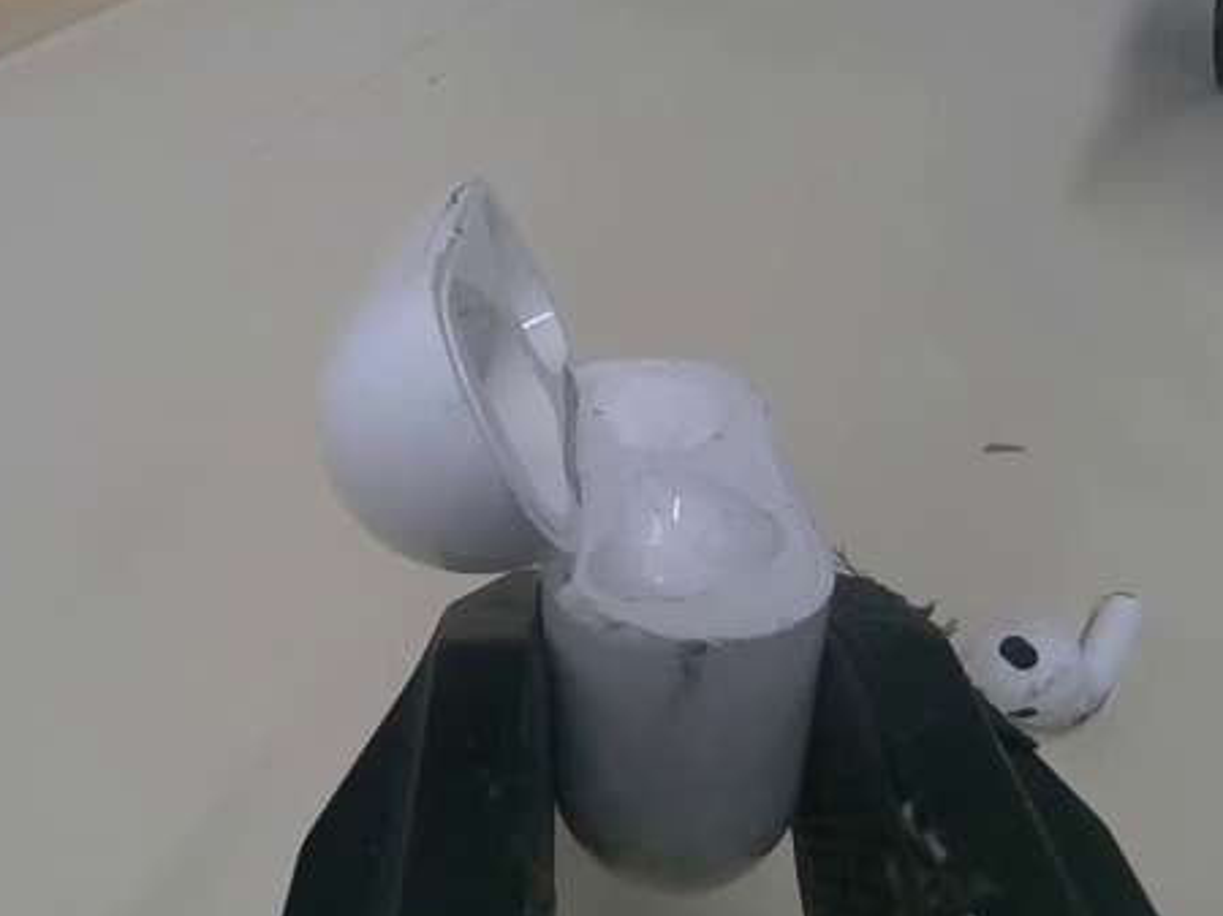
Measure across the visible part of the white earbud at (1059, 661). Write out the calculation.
Real size ≈ 1.8 cm
Opposite edges: (1050, 621), (1075, 724)
Size in the image = √((1075 - 1050)² + (724 - 621)²) = 106 px
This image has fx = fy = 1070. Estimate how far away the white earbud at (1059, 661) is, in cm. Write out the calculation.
Distance = focal length · real size / size in the image = 1070 · 1.8 / 106 = 18.2 cm
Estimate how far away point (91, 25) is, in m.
0.387
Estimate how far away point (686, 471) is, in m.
0.083
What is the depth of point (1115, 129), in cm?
29.3
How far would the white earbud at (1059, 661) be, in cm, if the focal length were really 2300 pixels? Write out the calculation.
Distance = focal length · real size / size in the image = 2300 · 1.8 / 106 = 39.1 cm
